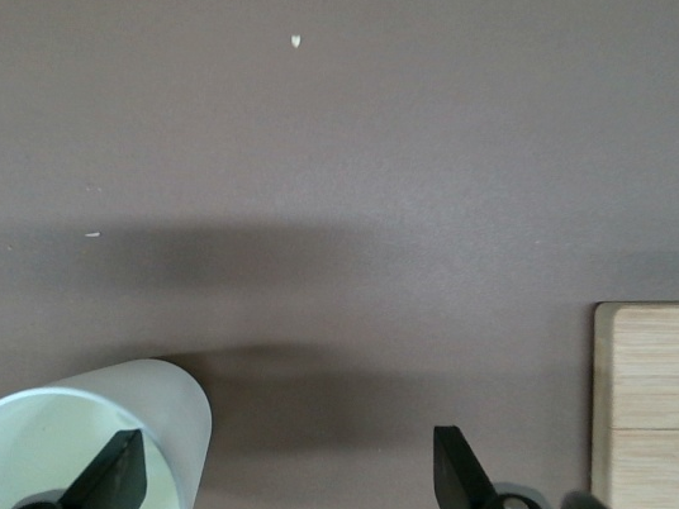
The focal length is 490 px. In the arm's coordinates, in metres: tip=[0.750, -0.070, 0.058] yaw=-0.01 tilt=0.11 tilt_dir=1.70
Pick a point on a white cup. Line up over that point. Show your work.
White cup: at (32, 441)
Spot straight below the gripper: (298, 387)
Gap right in the image ≈ -0.097 m
Gap up in the image ≈ -0.008 m
Image right, in the arm's axes = (cos(yaw), sin(yaw)) = (cos(-0.01), sin(-0.01)) = (1.000, -0.010)
Image up, in the arm's axes = (-sin(yaw), cos(yaw)) = (0.010, 1.000)
Move = gap right * image right + gap up * image up = -0.097 * (1.000, -0.010) + (-0.008) * (0.010, 1.000) = (-0.097, -0.007) m
Goal = tip + move = (0.750, -0.070) + (-0.097, -0.007) = (0.653, -0.077) m
Length of the move = sqrt((-0.097)^2 + (-0.007)^2) = 0.097 m
Lined up to begin with (within 0.02 m)? 0.097 >= 0.02, so no
